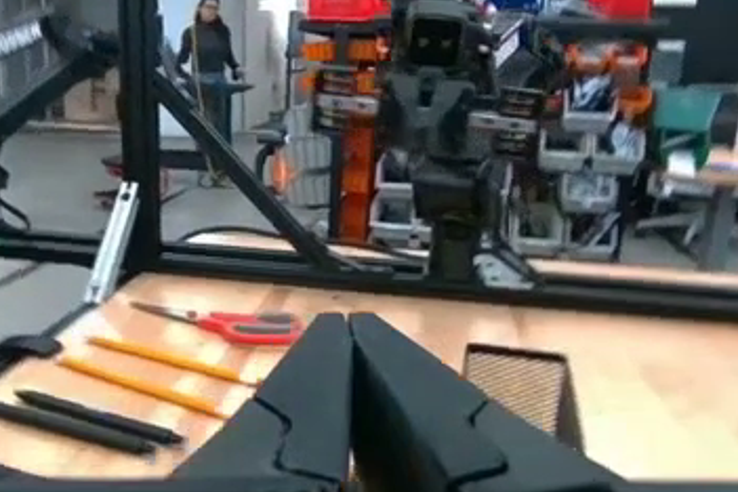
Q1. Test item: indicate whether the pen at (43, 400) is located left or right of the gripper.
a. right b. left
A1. b

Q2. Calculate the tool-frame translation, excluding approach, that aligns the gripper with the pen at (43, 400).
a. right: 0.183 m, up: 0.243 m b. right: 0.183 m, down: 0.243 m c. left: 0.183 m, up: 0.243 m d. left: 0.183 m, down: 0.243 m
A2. d

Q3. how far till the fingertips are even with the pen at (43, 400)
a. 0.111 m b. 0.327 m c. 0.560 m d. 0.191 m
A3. b

